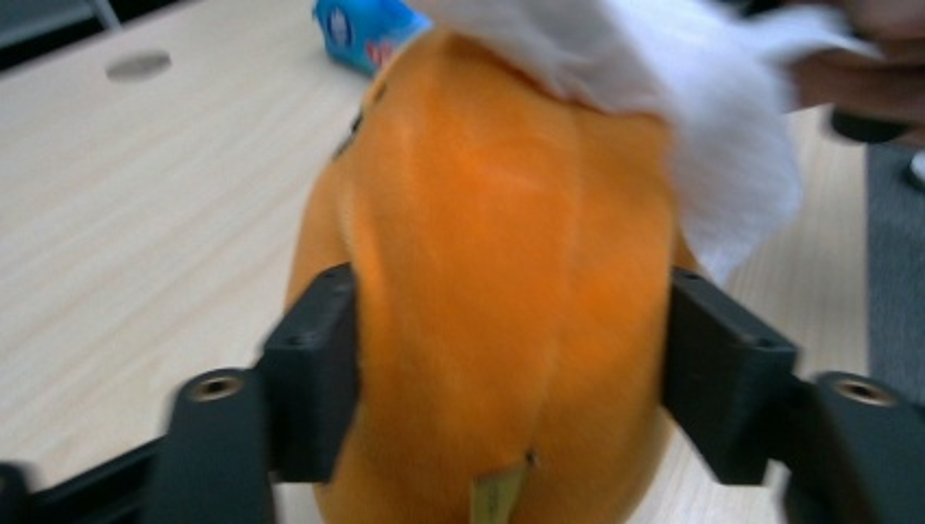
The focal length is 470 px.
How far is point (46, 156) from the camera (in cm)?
30.1
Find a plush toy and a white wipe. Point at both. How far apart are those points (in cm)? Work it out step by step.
Plush toy: pixel (511, 221), depth: about 8.0 cm
White wipe: pixel (666, 57), depth: about 9.4 cm
Difference in the image plane: about 4.7 cm
Depth difference = 9.4 - 8.0 = 1.4 cm
Distance = sqrt(difference in the image plane^2 + depth difference^2) = sqrt(4.7^2 + 1.4^2) = 4.9 cm
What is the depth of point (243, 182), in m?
0.276
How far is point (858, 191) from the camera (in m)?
0.258
